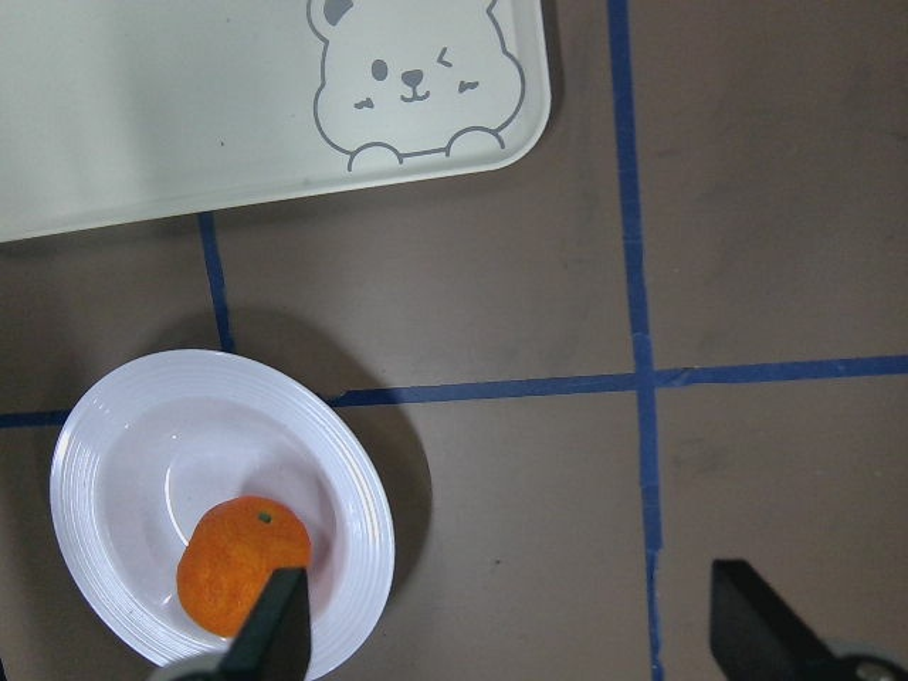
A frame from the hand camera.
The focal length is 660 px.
Operator: If the robot kept only the right half of the image, would the orange near (x=247, y=538) still be visible?
Robot: no
Operator: If the camera were level and pointing due south, would the white round plate near (x=185, y=432) be toward the east or west?
Robot: east
Operator: If the right side of the image is trimmed away right up to the gripper, is the orange near (x=247, y=538) removed?
Robot: no
